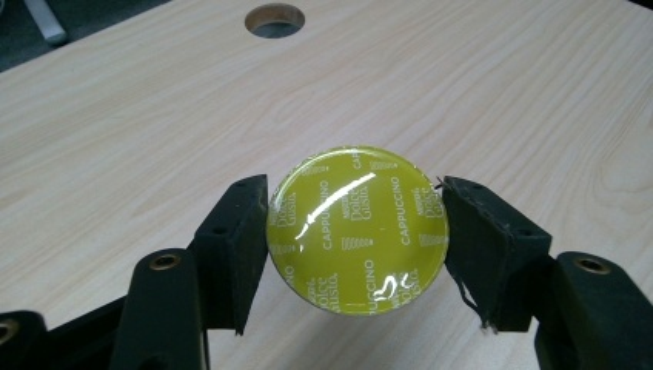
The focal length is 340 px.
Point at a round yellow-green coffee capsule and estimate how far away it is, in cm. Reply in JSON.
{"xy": [358, 228], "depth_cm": 8.2}
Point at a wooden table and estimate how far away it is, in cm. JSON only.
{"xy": [139, 131], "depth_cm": 21.2}
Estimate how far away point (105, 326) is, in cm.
6.3
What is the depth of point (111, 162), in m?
0.20
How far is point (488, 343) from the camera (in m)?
0.15
